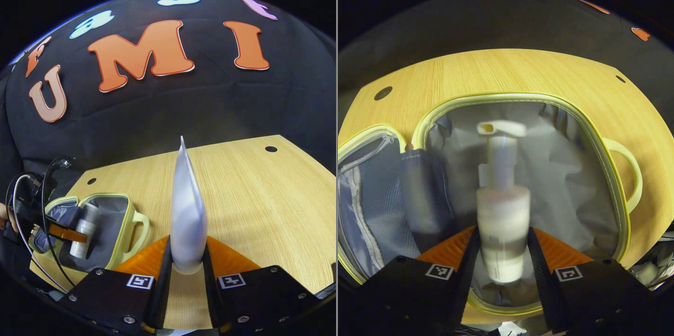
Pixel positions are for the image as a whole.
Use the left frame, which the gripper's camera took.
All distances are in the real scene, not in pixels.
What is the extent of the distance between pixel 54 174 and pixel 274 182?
3.476ft

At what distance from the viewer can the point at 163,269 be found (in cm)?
8.1

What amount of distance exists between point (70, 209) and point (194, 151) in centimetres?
59.7

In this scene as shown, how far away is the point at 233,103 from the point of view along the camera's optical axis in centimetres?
50.7

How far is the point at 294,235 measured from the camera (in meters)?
0.22

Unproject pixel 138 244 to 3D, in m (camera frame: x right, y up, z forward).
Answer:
(-0.071, -0.190, 0.289)

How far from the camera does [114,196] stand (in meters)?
0.44

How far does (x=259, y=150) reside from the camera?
1.789 feet

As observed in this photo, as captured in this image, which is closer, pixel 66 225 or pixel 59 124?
pixel 66 225

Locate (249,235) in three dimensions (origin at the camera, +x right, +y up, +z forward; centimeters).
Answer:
(18.4, -17.6, 27.4)

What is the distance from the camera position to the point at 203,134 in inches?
24.46

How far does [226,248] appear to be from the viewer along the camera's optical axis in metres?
0.11

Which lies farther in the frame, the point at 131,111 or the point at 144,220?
the point at 131,111

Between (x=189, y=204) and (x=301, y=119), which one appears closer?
(x=189, y=204)

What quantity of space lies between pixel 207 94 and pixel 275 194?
460 millimetres

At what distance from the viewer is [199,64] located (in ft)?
1.32

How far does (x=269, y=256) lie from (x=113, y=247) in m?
0.38

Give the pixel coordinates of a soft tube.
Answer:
[187,214]
